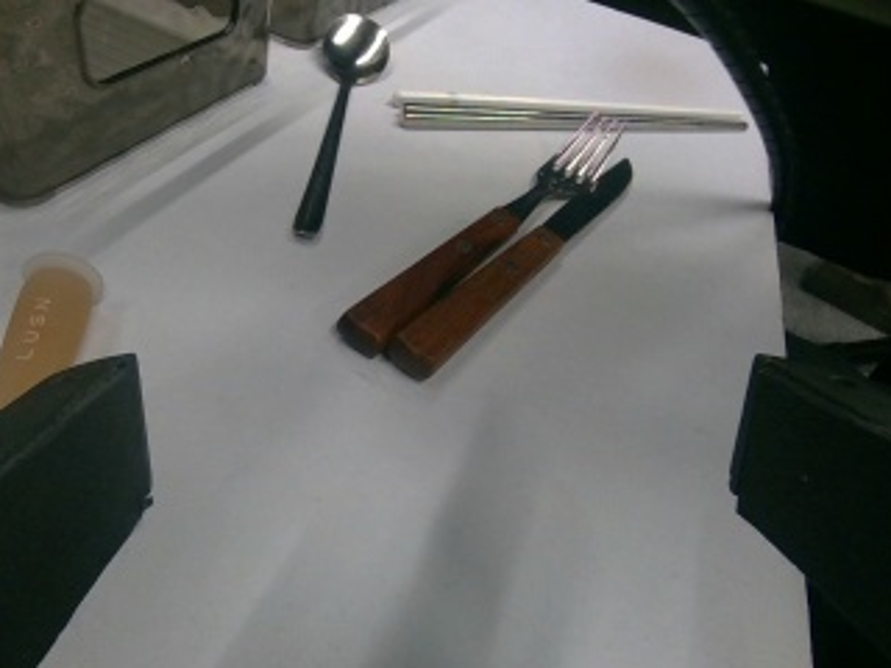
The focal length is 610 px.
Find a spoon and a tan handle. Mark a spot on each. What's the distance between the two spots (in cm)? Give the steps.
Spoon: at (357, 37), depth ≈ 31.6 cm
Tan handle: at (444, 327), depth ≈ 18.7 cm
Difference in the image plane ≈ 15.7 cm
Depth difference = 31.6 - 18.7 = 12.9 cm
Straight-line distance = √(difference in the image plane² + depth difference²) = √(15.7² + 12.9²) = 20.3 cm
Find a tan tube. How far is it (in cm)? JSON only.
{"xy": [62, 288], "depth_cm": 16.3}
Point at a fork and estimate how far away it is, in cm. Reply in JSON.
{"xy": [402, 299], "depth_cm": 19.4}
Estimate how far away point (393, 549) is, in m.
0.148
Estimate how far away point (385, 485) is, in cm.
15.9
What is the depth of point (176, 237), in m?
0.207
